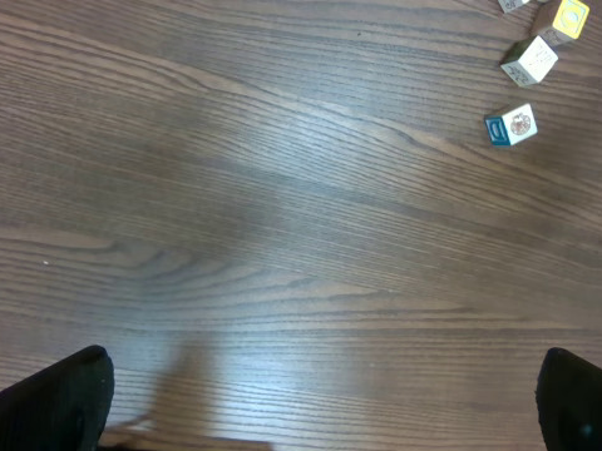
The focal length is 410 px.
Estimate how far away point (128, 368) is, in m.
0.381
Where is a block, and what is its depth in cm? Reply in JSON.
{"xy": [511, 124], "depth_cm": 37.5}
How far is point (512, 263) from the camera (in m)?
0.439
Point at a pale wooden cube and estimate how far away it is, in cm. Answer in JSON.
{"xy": [558, 26], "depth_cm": 36.6}
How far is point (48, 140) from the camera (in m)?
0.333
